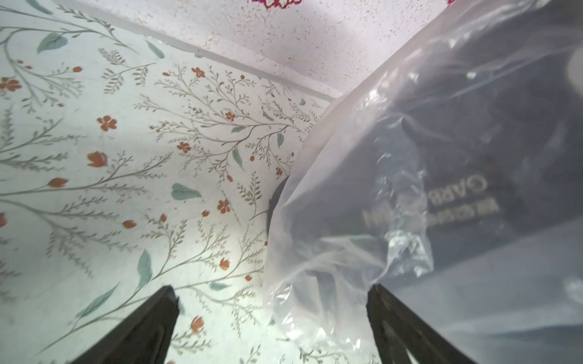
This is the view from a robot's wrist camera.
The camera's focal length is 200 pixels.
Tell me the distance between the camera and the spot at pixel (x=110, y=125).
0.206 metres

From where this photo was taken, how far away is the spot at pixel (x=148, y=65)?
0.254 metres

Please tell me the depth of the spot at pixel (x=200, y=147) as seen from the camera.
0.252 metres

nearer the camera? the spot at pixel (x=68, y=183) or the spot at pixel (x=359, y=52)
the spot at pixel (x=68, y=183)

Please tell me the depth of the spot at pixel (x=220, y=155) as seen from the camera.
0.263 metres

